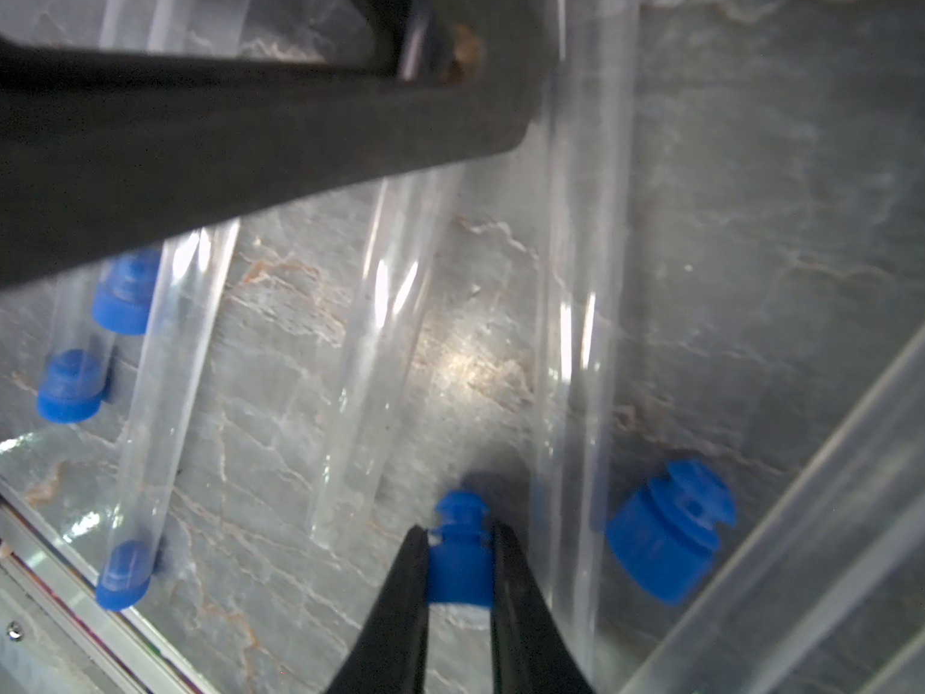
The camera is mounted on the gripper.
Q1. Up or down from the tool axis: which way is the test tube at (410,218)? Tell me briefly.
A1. It's up.

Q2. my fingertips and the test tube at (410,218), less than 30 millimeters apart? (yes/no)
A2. No

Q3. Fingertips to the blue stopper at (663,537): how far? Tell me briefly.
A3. It measures 45 millimeters.

